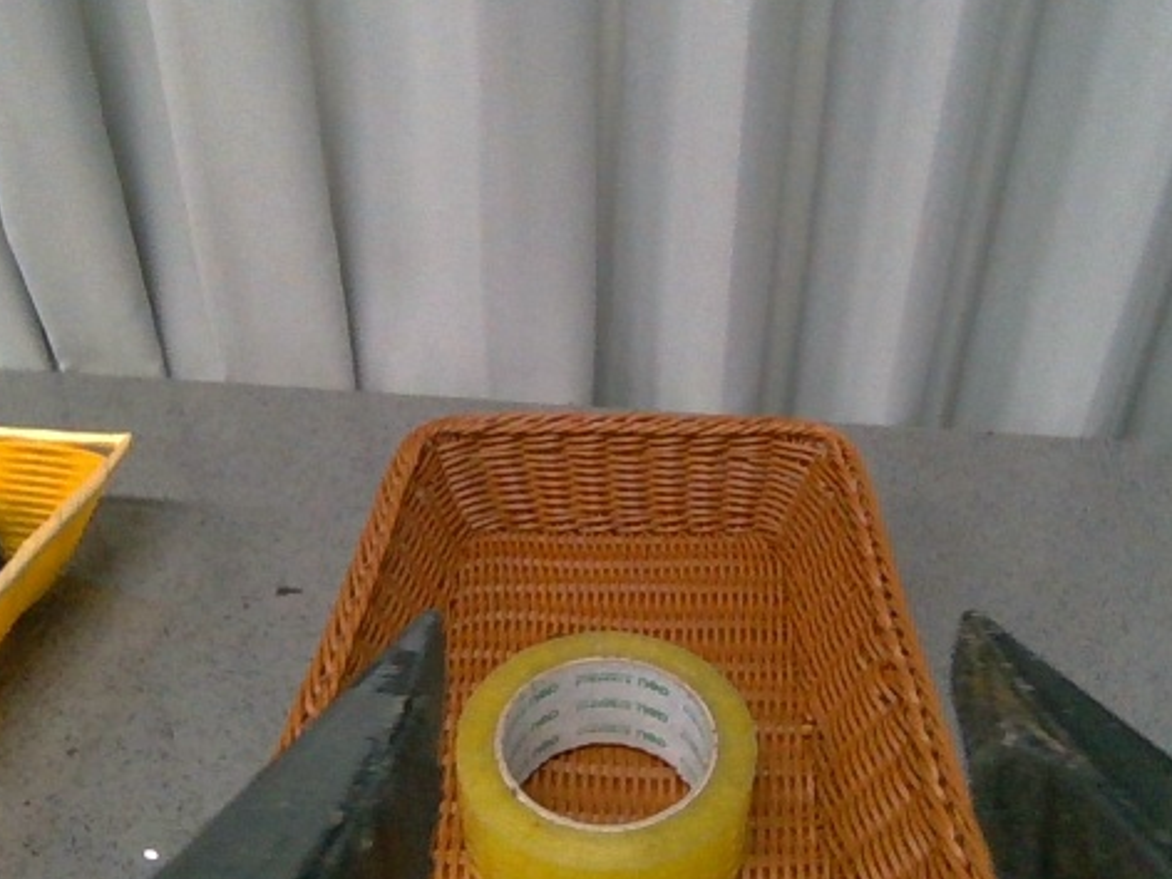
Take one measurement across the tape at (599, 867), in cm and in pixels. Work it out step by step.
Actual size: about 10.3 cm
Edges: (460, 793), (751, 793)
Apparent size = 751 - 460 = 291 px
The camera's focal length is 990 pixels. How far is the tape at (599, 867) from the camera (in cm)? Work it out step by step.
Distance from the camera = focal length * actual size / apparent size = 990 * 10.3 / 291 = 35.0 cm
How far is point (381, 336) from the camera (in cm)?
71.0
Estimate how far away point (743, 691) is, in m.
0.459
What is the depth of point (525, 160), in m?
0.613
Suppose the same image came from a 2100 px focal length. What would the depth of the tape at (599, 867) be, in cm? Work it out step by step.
Distance from the camera = focal length * actual size / apparent size = 2100 * 10.3 / 291 = 74.3 cm
